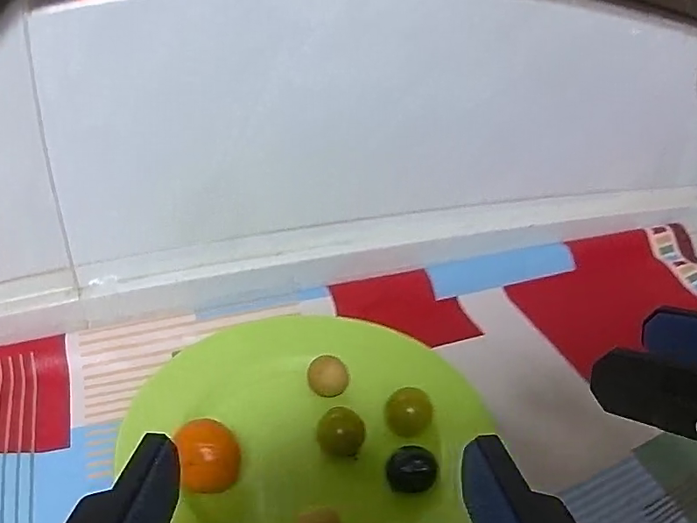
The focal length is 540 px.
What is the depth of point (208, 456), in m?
0.269
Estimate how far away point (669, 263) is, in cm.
48.5
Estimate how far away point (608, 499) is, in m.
0.275
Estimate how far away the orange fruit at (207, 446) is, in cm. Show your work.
Actual span ≈ 4.2 cm
Edges: (203, 417), (215, 493)
Apparent span = √((215 − 203)² + (493 − 417)²) = 77 px
Distance from the camera = focal length × actual span / apparent span = 540 × 4.2 / 77 = 29.5 cm
